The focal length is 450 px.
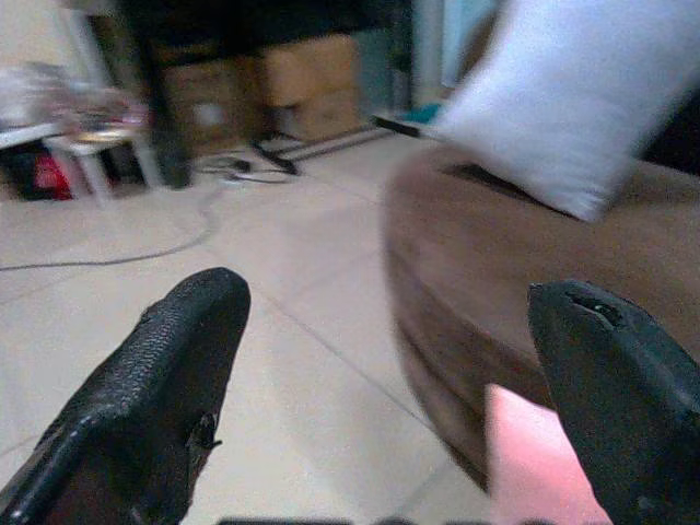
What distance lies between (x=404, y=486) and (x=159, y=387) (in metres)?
0.75

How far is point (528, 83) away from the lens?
574mm

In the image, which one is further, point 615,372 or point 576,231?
point 576,231

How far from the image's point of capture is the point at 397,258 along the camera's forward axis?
683 millimetres

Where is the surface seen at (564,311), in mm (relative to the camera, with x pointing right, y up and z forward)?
(40, -10, 86)

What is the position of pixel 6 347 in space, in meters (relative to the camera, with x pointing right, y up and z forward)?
(-0.869, -0.216, 1.091)

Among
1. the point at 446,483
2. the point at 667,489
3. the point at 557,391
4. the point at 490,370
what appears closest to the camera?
the point at 667,489

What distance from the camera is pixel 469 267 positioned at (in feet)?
1.79

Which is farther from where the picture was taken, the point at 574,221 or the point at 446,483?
the point at 446,483

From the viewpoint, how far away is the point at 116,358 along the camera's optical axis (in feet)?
0.21

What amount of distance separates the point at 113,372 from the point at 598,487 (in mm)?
83

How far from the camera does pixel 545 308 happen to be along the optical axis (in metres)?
0.09

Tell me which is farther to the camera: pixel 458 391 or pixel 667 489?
pixel 458 391

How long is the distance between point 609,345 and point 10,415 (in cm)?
116.6

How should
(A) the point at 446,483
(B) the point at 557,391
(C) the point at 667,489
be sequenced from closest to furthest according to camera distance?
(C) the point at 667,489 → (B) the point at 557,391 → (A) the point at 446,483

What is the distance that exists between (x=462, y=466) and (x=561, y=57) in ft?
2.06

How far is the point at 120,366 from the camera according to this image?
0.06 meters

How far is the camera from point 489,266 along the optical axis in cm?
53.4

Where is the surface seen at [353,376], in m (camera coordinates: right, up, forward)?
(-0.005, -0.242, 0.923)

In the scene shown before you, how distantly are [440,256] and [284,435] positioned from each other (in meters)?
0.47

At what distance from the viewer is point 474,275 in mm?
536

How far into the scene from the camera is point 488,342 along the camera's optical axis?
1.667 ft

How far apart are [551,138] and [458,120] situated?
0.14m
